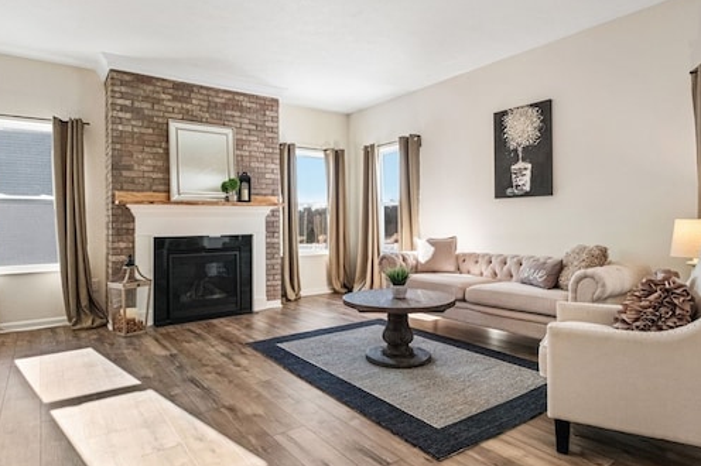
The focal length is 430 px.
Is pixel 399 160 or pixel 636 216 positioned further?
pixel 399 160

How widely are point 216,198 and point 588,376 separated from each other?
446 cm

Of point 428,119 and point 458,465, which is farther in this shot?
point 428,119

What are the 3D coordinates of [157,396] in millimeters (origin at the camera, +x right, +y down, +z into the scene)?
(-1276, 1074, 2896)

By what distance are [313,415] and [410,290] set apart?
159 cm

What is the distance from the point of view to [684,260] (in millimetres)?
3577

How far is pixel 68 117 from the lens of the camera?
4.84m

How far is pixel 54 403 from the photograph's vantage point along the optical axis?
9.20ft

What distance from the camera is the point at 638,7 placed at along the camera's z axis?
3709 millimetres

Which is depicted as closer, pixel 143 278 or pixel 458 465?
pixel 458 465

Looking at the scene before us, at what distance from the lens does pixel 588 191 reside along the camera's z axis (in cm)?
422

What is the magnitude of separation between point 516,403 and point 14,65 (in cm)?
576

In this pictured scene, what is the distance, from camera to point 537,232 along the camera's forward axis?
4.67 metres

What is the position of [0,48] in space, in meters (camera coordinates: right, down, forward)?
(-3.62, -1.91, 4.37)

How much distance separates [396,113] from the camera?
21.0 feet

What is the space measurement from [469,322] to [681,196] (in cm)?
206

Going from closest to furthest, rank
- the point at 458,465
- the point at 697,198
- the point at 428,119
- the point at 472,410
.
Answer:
1. the point at 458,465
2. the point at 472,410
3. the point at 697,198
4. the point at 428,119

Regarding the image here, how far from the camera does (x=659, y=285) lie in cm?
213

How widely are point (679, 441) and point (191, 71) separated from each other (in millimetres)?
5350

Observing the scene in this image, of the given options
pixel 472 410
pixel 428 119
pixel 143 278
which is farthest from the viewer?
pixel 428 119

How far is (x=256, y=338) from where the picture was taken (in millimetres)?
4319

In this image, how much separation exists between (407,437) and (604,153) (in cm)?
329

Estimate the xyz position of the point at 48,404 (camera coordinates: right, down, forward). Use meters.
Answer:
(-1.92, 1.09, 2.78)
